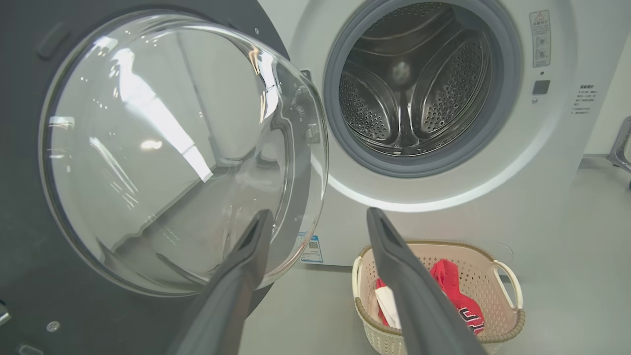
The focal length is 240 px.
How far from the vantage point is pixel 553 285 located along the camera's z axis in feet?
1.97

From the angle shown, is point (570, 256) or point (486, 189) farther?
point (570, 256)

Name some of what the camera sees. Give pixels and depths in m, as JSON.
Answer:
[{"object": "basket", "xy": [480, 269], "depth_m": 0.488}]

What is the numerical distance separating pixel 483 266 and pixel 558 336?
255 mm

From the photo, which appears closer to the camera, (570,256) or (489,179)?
(489,179)

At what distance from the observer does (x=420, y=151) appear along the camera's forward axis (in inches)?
19.23

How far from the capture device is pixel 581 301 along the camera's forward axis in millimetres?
563

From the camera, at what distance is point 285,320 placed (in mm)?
518

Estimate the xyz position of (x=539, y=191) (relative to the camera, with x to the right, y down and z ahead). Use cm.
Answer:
(43.9, 0.6, 45.9)

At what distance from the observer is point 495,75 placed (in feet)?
1.30

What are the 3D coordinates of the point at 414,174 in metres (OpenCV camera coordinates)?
(0.212, -0.030, 0.518)

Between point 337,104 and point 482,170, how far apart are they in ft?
1.04

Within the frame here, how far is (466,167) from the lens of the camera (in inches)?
19.11

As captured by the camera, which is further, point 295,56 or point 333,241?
point 333,241

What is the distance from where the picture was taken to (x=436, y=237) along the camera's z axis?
57.2 cm

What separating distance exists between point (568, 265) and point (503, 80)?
633 millimetres

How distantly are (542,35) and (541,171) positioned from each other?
23.4 cm

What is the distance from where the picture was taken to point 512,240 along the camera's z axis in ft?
1.77
